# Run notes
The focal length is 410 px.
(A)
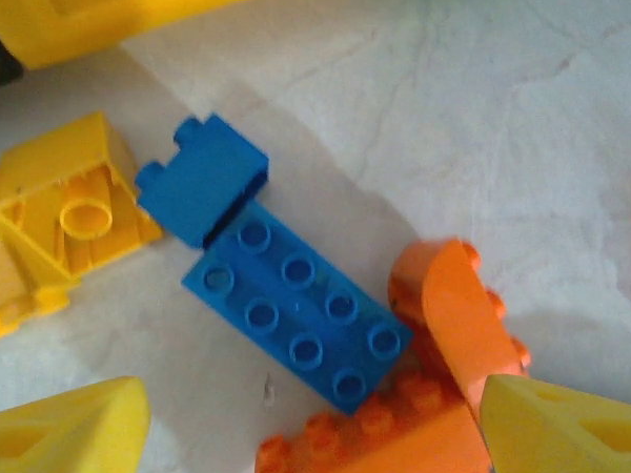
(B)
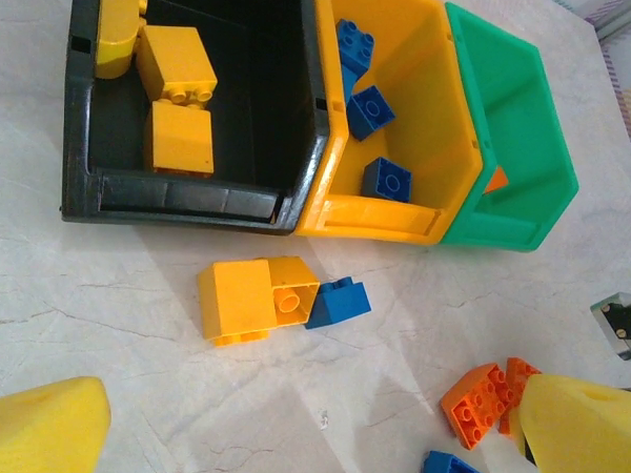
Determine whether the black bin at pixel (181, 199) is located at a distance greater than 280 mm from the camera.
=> no
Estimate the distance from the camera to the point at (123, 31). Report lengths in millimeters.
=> 221
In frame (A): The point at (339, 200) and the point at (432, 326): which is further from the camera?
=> point at (339, 200)
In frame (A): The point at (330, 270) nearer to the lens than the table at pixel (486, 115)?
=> yes
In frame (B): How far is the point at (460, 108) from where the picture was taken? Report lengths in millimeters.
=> 287
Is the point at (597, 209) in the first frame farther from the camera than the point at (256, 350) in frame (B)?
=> no
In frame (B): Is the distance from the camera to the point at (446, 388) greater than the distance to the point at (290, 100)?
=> yes
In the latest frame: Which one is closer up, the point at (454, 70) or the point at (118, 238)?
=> point at (118, 238)
